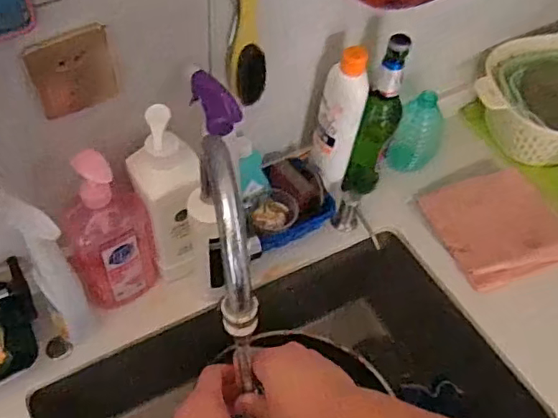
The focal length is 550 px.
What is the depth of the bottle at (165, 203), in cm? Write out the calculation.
Opposite edges: (144, 114), (192, 265)
True size ≈ 20.2 cm
Size in pixels = sqrt((192 - 144)^2 + (265 - 114)^2) = 158 px
Depth = focal length * true size / size in pixels = 550 * 20.2 / 158 = 70.3 cm
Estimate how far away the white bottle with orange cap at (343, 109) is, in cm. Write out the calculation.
Opposite edges: (362, 45), (326, 188)
True size ≈ 20.3 cm
Size in pixels = sqrt((362 - 326)^2 + (188 - 45)^2) = 147 px
Depth = focal length * true size / size in pixels = 550 * 20.3 / 147 = 76.0 cm
